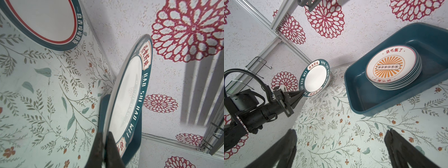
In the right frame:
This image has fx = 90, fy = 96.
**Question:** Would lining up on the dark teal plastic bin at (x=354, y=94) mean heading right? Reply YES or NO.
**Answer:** YES

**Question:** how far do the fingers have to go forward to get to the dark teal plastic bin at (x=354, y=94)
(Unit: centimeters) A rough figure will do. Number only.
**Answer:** 28

